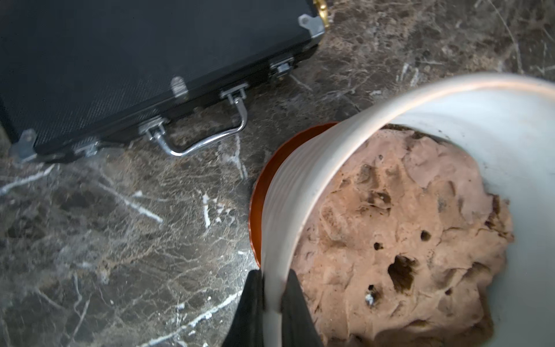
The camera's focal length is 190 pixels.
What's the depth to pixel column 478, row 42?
27 cm

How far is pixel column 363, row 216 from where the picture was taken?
12 cm

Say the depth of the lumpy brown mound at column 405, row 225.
12 cm

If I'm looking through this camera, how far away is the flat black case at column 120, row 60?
17 cm

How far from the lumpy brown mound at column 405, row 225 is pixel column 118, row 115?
24 cm

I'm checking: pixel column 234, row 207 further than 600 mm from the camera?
no

